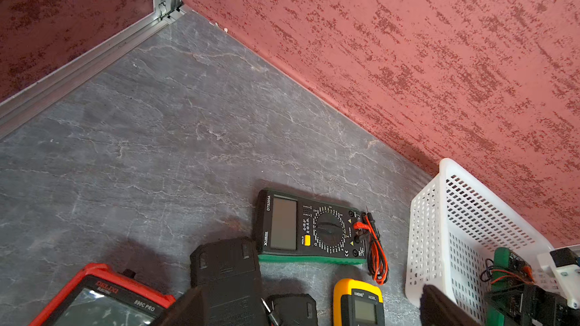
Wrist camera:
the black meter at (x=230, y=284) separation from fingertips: 0.152 m
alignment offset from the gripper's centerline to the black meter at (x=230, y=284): left 0.078 m and down 0.100 m
